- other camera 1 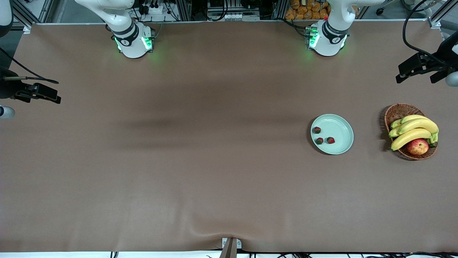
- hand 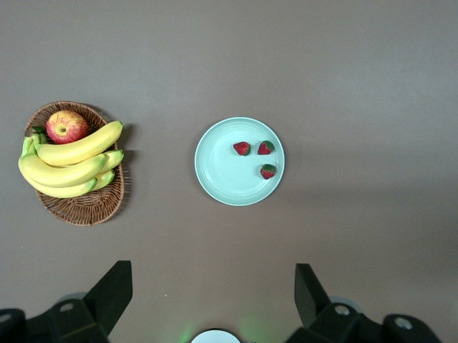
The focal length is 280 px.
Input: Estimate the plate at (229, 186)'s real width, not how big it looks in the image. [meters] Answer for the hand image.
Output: ~0.202 metres
